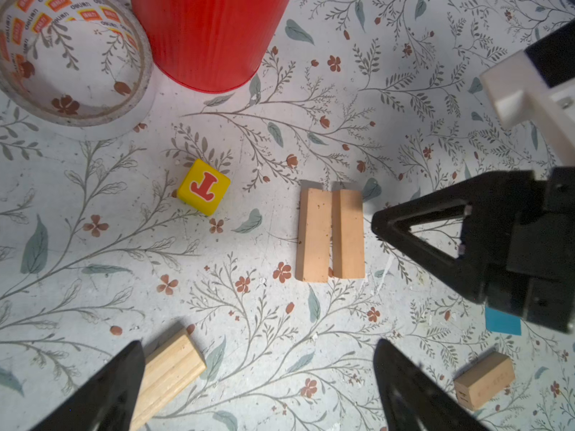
1. closer to the fingertips — the yellow block at x=204, y=186 or the red cylindrical pencil cup at x=209, y=38?
yellow block
2. Should the gripper translate right or left in the image frame to decrease separation from the short pale plank at x=175, y=364?
left
3. Retreating from the short pale plank at x=175, y=364: gripper down or up in the image?
up
